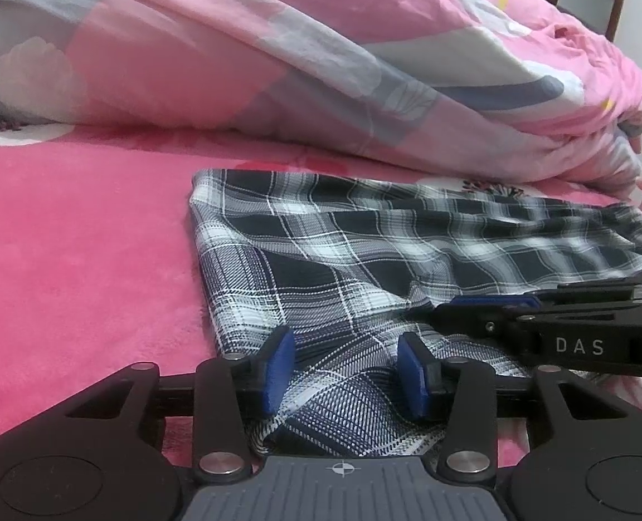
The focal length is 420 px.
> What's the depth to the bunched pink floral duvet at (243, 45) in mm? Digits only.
324
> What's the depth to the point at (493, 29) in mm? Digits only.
482
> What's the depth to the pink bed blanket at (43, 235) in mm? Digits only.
188
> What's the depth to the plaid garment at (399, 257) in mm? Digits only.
245
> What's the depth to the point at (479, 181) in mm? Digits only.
503
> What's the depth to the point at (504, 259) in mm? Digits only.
281
